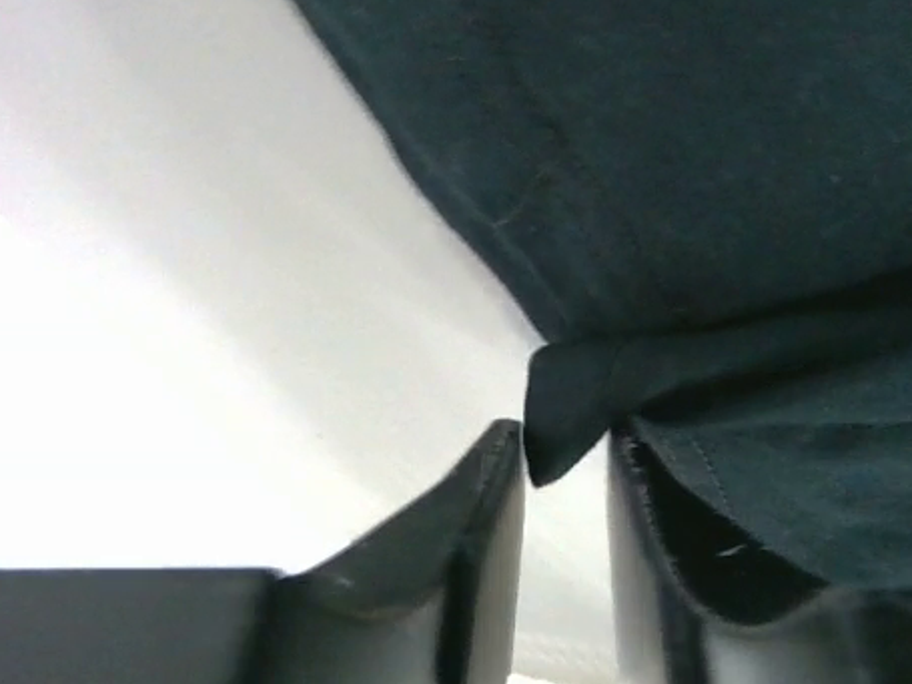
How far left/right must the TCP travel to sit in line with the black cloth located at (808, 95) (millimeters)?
30 mm right
